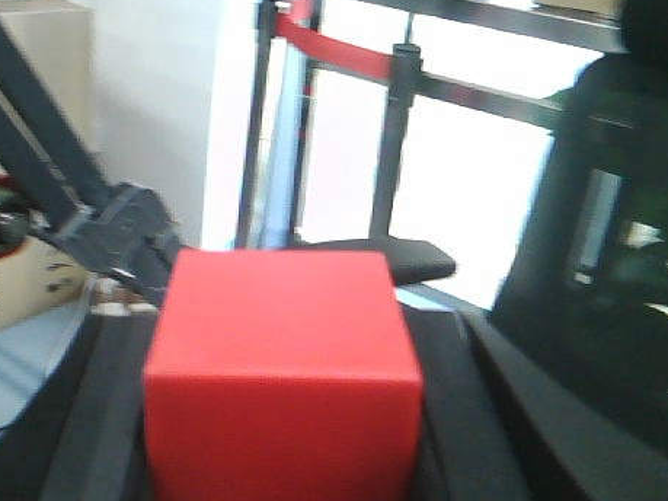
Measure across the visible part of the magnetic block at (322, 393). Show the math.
Physical size: about 3.1 cm
Endpoints: (144, 393), (422, 393)
Size in the image = 422 - 144 = 278 px
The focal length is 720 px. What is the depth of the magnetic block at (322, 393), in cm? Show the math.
Depth = focal length * physical size / size in the image = 720 * 3.1 / 278 = 8.0 cm
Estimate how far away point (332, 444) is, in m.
0.081
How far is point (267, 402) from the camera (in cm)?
8.0
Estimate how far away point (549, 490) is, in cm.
7.3
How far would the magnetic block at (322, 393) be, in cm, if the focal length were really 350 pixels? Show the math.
Depth = focal length * physical size / size in the image = 350 * 3.1 / 278 = 3.9 cm
